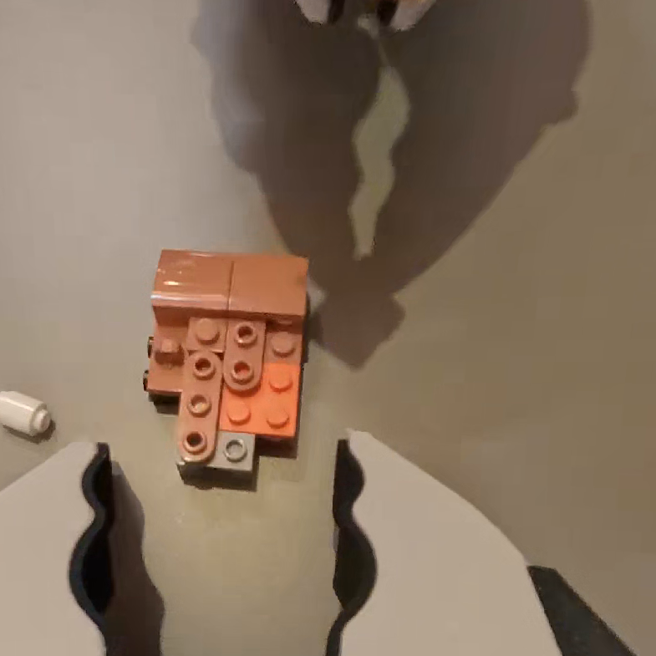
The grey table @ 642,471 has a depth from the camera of 0.15 m.
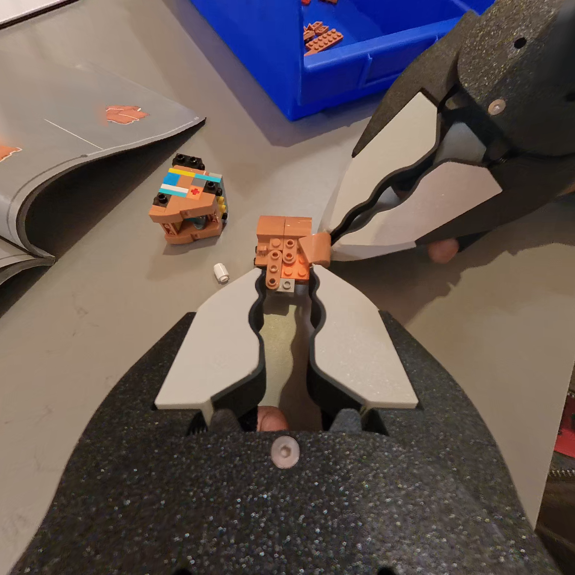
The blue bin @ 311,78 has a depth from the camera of 0.18 m.
